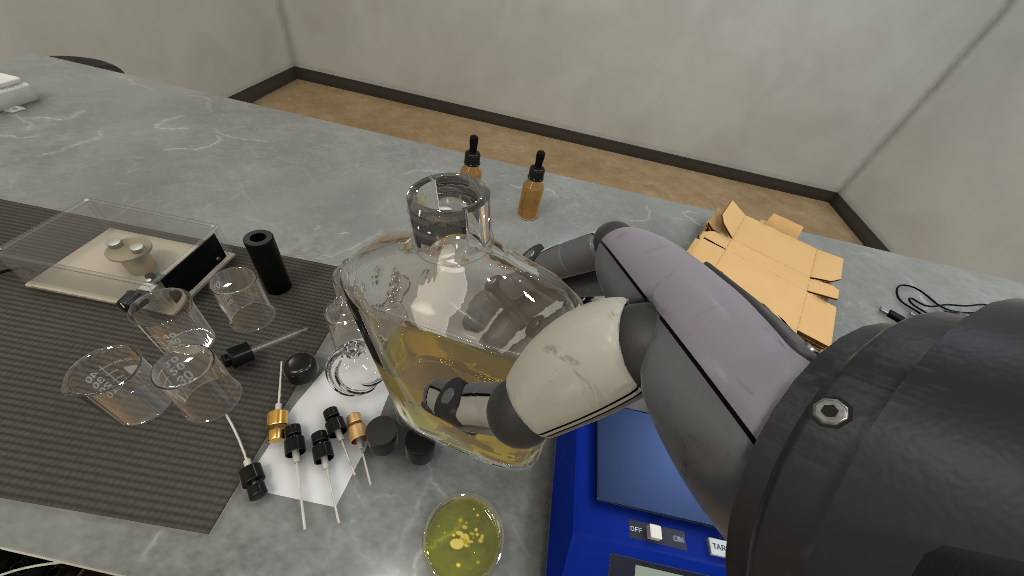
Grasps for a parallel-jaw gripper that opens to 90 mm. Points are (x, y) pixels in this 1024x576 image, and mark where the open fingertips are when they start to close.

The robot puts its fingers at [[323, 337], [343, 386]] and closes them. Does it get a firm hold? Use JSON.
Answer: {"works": false, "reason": "misses"}

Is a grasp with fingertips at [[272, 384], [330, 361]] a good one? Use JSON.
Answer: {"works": true}

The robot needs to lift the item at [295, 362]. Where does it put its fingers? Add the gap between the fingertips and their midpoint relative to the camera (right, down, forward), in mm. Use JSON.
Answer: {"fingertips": [[273, 385], [329, 360]], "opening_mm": 50, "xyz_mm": [-204, 82, 360]}

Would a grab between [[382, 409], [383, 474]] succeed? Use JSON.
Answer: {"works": true}

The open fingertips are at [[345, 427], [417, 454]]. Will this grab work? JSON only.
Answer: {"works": false, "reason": "blocked"}

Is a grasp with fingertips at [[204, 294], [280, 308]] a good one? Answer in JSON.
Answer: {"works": true}

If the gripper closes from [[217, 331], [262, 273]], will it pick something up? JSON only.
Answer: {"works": false, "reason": "blocked"}

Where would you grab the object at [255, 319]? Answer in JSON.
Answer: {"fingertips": [[206, 292], [280, 309]]}

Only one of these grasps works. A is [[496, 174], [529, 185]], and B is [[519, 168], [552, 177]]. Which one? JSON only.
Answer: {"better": "B", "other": "misses"}

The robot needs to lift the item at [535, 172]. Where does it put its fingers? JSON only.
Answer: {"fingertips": [[520, 167], [552, 176]]}

